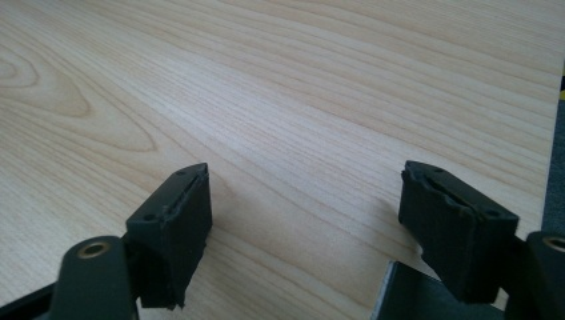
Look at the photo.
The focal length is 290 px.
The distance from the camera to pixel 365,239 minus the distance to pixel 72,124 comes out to -1 inch.
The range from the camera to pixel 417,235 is 3 inches.
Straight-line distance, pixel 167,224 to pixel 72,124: 4 inches.
